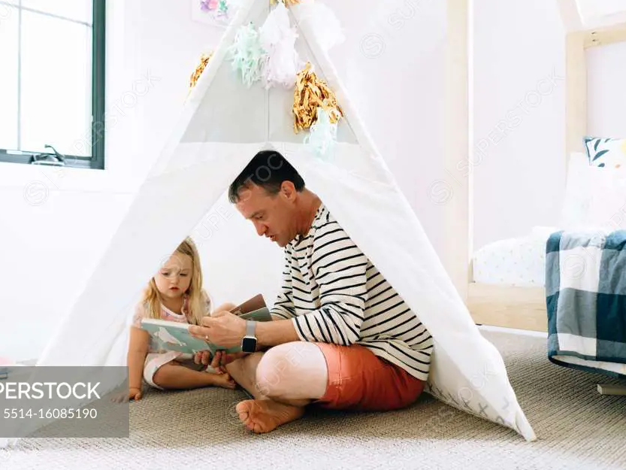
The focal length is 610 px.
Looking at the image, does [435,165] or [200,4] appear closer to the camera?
[200,4]

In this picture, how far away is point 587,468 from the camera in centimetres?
113

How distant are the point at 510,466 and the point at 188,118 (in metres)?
0.92

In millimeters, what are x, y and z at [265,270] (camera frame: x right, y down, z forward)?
(-184, 136, 2360)

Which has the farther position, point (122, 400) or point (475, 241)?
point (475, 241)

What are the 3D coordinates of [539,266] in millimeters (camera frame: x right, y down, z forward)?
(647, 90, 1772)

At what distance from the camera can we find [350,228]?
131 cm

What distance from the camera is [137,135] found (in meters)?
2.50

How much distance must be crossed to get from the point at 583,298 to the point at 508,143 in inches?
66.1

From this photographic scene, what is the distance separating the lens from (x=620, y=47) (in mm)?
2647

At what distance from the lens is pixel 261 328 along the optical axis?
4.49ft

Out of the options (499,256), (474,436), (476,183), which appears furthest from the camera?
(476,183)

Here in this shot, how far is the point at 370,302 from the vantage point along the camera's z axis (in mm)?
1440

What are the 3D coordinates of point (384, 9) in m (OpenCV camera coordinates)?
(0.39, -1.25, 3.39)

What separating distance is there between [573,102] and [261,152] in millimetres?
1786

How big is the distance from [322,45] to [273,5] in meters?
0.14

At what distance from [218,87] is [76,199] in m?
1.24

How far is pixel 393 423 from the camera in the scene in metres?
1.38

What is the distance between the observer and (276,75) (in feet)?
4.22

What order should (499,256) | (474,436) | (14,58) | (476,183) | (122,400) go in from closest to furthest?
(474,436) → (122,400) → (499,256) → (14,58) → (476,183)

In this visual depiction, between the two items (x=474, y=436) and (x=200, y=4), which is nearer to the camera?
(x=474, y=436)

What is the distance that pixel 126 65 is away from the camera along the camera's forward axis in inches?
96.8

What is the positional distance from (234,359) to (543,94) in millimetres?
2097
